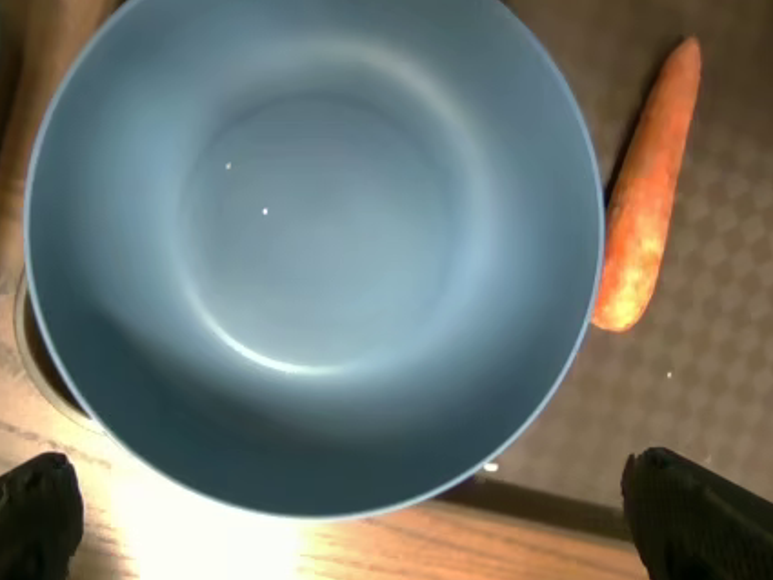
The gripper must shift which way to line up with the orange carrot, left or right? Tell me briefly.
Answer: The orange carrot? right.
If we only count the gripper's forward direction, how far is the orange carrot from the fingertips (inches)? Tell me briefly.
Answer: 7 inches in the pointing direction.
